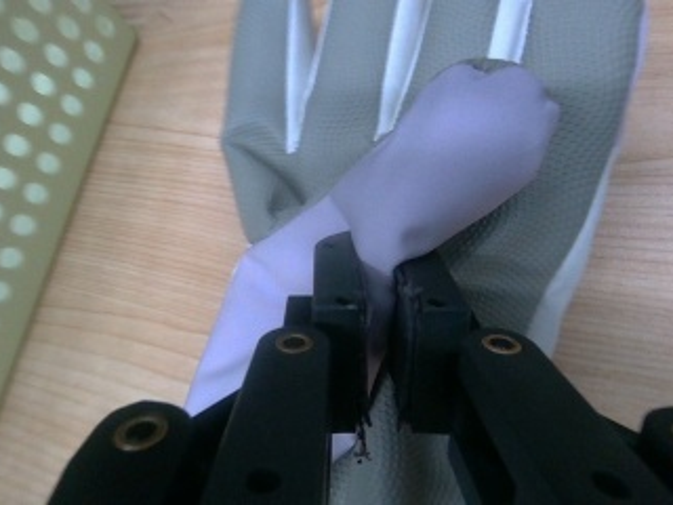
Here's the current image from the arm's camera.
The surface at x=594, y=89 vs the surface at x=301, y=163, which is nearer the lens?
surface at x=594, y=89
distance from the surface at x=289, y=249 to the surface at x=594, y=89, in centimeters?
7.8
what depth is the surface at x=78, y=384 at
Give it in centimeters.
18.5
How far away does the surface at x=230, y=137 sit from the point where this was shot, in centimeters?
16.7
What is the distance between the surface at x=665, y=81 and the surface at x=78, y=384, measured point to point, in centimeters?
24.2
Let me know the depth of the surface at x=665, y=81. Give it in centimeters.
14.9
